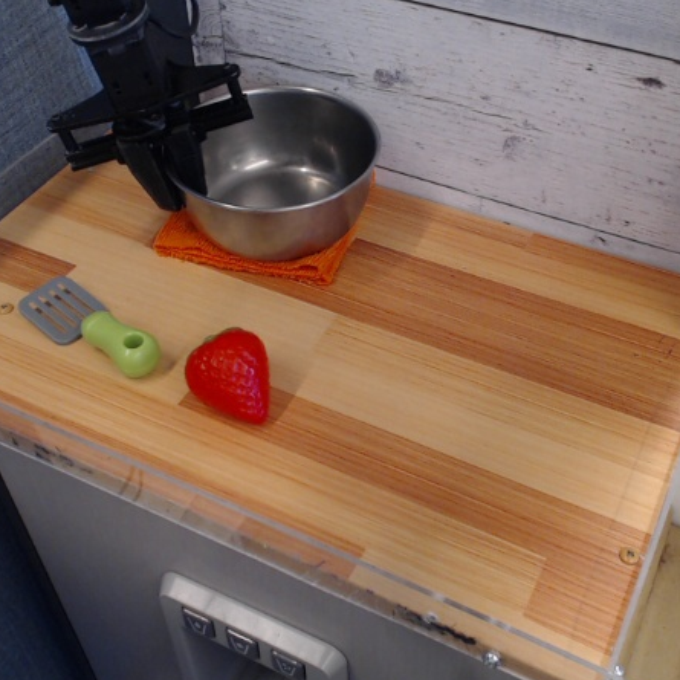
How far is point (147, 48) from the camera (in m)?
0.453
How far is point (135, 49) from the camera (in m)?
0.451
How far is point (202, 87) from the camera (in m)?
0.474
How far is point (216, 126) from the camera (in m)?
0.495
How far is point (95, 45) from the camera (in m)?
0.438
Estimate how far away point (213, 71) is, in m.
0.484
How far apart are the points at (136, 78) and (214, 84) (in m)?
0.039
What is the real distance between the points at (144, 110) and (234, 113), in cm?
4.7
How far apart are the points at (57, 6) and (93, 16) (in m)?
0.022
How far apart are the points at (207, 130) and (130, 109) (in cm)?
4.2
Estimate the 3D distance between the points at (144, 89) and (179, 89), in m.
0.019
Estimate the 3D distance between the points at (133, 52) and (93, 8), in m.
0.027
